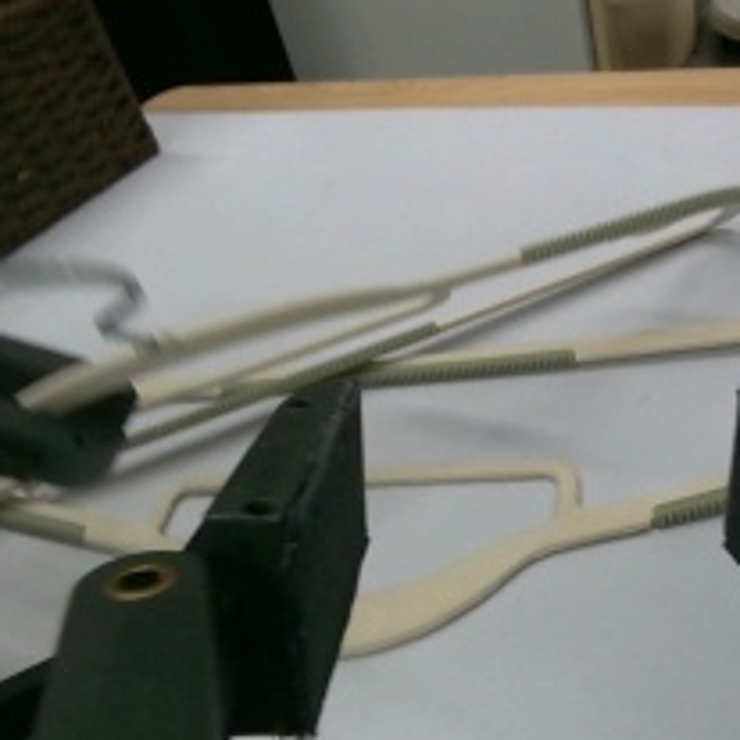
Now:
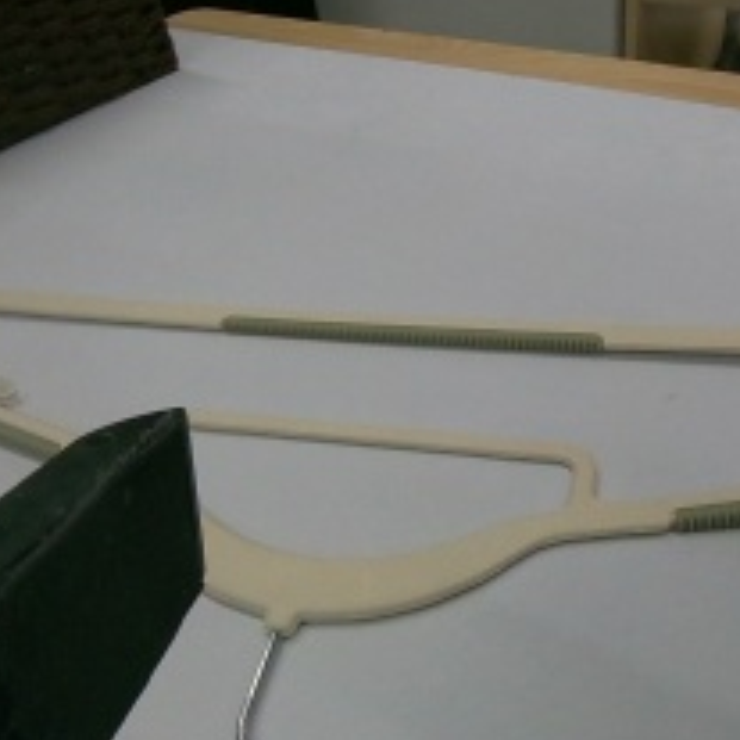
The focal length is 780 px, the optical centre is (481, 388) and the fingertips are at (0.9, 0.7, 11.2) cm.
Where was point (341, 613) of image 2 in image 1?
[356, 647]
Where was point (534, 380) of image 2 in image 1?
[515, 402]
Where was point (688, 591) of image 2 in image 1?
[672, 582]
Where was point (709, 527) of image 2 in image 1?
[688, 518]
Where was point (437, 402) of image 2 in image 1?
[426, 436]
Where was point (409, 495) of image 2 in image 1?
[407, 528]
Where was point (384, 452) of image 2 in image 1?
[380, 491]
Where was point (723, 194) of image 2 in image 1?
[681, 194]
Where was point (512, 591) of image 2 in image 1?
[510, 604]
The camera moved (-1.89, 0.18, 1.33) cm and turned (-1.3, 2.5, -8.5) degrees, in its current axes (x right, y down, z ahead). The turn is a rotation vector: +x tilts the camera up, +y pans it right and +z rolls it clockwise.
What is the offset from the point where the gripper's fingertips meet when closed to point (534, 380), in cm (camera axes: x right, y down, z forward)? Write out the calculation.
Match in image 1: (515, 402)
Lens distortion: small
With the camera's turn undone = (515, 402) rotated by (1.3, -2.5, 8.5) degrees = (480, 387)
Disparity in x = 480 − 534 = -54 px
Pixels from centre = 480 − 481 = -1 px
Depth = (focal length × move right − pixels from centre × move ahead) / disparity = (780 × (-1.89) − (-1) × 1.33) / (-54) = (-1474.2 − (-1.33)) / (-54) = -1472.87 / (-54) = 27.3 cm
Right of the camera = (x − centre x) × depth / focal length = (534 − 481) × 27.3 / 780 = 1.9 cm
Down from the camera = (y − centre y) × depth / focal length = (380 − 388) × 27.3 / 780 = -0.3 cm
Offset = (right, down, depth) − fingertips = (1.9, -0.3, 27.3) − (0.9, 0.7, 11.2) = (1.0, -1.0, 16.1) cm
Is that point where the fingertips would close? no
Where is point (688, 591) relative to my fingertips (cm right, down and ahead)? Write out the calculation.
Match in image 1: (672, 582)
Lens distortion: small
With the camera's turn undone = (672, 582) rotated by (1.3, -2.5, 8.5) degrees = (607, 585)
Disparity in x = 607 − 688 = -81 px
Pixels from centre = 607 − 481 = 126 px
Depth = (focal length × move right − pixels from centre × move ahead) / disparity = (780 × (-1.89) − 126 × 1.33) / (-81) = (-1474.2 − 167.58) / (-81) = -1641.78 / (-81) = 20.3 cm
Right of the camera = (x − centre x) × depth / focal length = (688 − 481) × 20.3 / 780 = 5.4 cm
Down from the camera = (y − centre y) × depth / focal length = (591 − 388) × 20.3 / 780 = 5.3 cm
Offset = (right, down, depth) − fingertips = (5.4, 5.3, 20.3) − (0.9, 0.7, 11.2) = (4.5, 4.6, 9.1) cm
Is that point where the fingertips would close? no
